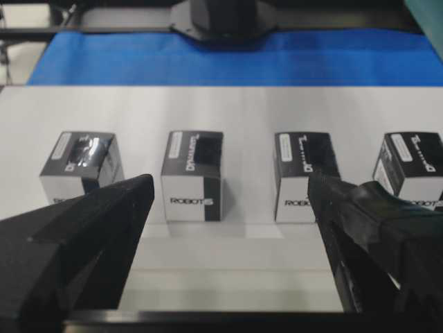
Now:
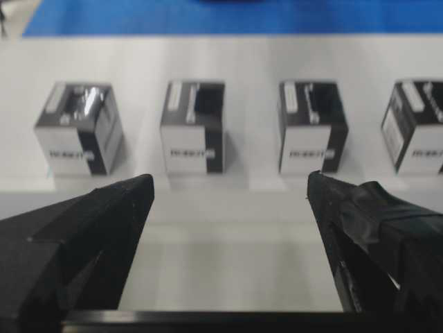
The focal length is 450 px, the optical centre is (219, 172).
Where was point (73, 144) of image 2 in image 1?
[76, 192]
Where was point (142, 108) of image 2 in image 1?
[144, 156]
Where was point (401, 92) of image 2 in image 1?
[390, 142]
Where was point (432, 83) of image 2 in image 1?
[419, 135]
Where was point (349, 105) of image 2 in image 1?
[342, 155]
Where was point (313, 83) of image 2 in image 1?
[308, 133]
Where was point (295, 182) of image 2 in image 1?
[290, 230]
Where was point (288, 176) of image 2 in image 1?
[284, 225]
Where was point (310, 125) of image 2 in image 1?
[304, 174]
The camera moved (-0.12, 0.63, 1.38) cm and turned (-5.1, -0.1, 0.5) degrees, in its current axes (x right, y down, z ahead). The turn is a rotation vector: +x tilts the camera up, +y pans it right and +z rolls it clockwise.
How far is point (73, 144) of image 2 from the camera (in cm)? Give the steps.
Match in image 1: (76, 192)
Lens distortion: small
Corrected for the turn = (76, 192) rotated by (5.1, 0.1, -0.5) degrees = (77, 153)
Parallax in y = 153 - 144 = 9 px, too small to triangulate
Depth ≈ 34.8 cm
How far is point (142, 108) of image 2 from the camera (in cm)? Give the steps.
Match in image 1: (144, 156)
Lens distortion: small
Corrected for the turn = (144, 156) rotated by (5.1, 0.1, -0.5) degrees = (144, 116)
Parallax in y = 116 - 108 = 8 px, too small to triangulate
Depth ≈ 43.8 cm
